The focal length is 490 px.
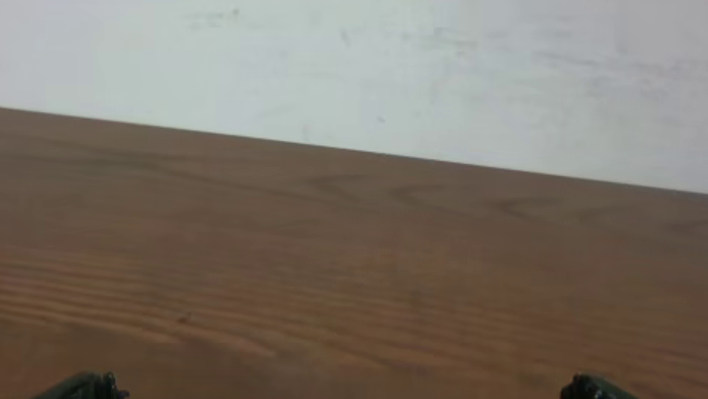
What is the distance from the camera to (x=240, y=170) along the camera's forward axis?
0.53 m

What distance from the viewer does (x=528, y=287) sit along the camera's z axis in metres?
0.41

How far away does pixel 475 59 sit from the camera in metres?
0.57

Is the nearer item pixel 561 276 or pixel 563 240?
pixel 561 276

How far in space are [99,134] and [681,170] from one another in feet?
2.35

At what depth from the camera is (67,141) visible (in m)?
0.55

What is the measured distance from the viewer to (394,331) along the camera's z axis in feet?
1.13

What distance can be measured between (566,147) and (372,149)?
0.785 ft

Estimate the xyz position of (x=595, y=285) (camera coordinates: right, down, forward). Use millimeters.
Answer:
(208, 75, 426)

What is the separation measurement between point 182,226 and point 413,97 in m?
0.31

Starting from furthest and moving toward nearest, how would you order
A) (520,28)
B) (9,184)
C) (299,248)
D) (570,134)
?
1. (570,134)
2. (520,28)
3. (9,184)
4. (299,248)

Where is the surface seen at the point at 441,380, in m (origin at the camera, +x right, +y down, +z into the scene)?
(0.056, 0.116, 0.311)

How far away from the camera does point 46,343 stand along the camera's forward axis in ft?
0.97

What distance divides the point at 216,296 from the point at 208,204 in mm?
135

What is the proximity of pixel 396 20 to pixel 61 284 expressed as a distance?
416 mm

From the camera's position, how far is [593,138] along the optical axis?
2.006ft

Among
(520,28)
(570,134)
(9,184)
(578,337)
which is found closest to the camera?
(578,337)

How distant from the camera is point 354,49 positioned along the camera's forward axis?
0.56 metres

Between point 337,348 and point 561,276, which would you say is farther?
point 561,276

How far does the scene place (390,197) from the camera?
0.52 meters

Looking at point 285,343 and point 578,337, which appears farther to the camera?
point 578,337

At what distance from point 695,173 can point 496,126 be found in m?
0.27

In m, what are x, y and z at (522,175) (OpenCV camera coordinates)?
(0.208, -0.029, 0.618)
